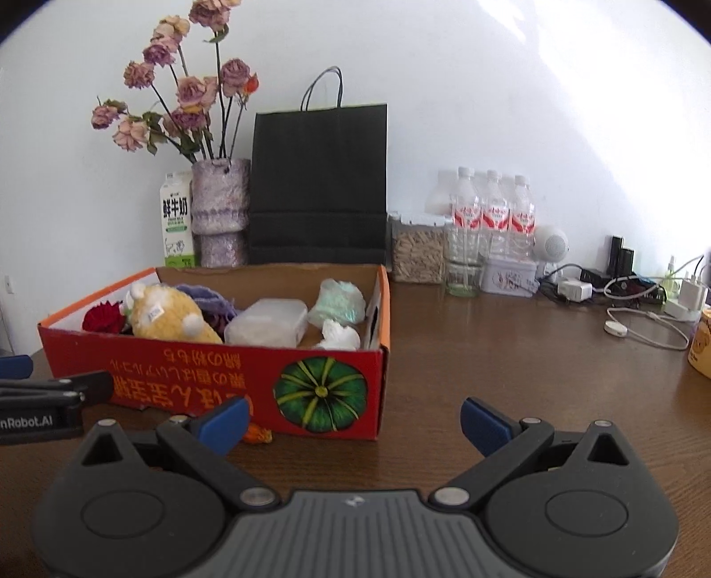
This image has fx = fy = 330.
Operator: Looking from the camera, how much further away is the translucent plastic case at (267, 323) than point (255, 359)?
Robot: 11.0 centimeters.
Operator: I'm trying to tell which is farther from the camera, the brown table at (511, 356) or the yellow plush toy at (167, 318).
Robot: The brown table.
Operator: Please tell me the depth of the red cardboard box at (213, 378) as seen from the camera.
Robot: 20.3 centimeters.
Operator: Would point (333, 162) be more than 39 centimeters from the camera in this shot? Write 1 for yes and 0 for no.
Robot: 1
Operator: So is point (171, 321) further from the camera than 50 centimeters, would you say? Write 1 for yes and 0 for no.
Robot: 0
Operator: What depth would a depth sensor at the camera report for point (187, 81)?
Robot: 39.6 centimeters.
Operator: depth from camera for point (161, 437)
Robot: 7.3 centimeters.
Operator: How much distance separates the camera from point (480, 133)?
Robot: 57.9 centimeters.
